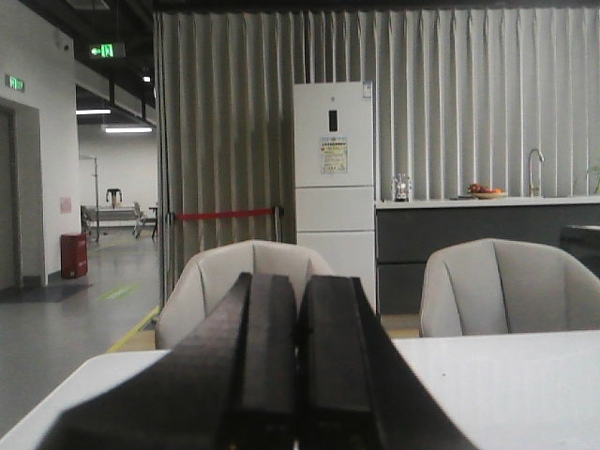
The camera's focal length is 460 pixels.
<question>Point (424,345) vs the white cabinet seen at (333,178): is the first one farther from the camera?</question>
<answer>no</answer>
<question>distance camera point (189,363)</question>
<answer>The camera is 0.077 m from point (189,363).</answer>
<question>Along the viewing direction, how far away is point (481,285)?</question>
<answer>Around 1.127 m.</answer>
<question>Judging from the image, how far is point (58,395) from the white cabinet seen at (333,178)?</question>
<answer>That's roughly 2.660 m.</answer>
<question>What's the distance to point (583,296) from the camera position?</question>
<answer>Its depth is about 1.057 m.</answer>
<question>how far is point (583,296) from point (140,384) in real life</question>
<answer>About 1.205 m apart.</answer>
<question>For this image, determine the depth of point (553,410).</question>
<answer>About 0.607 m.</answer>
